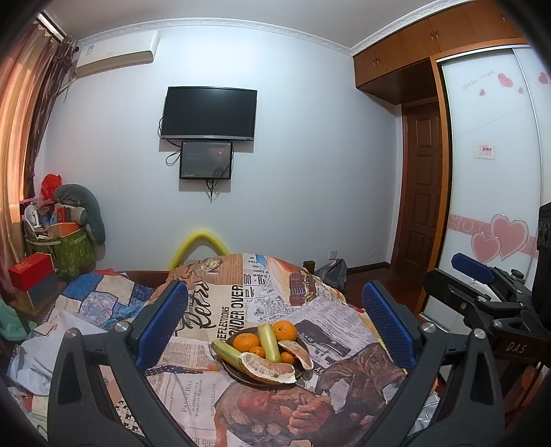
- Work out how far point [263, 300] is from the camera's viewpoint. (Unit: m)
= 0.70
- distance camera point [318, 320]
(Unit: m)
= 0.55
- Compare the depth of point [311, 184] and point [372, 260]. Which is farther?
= point [372, 260]
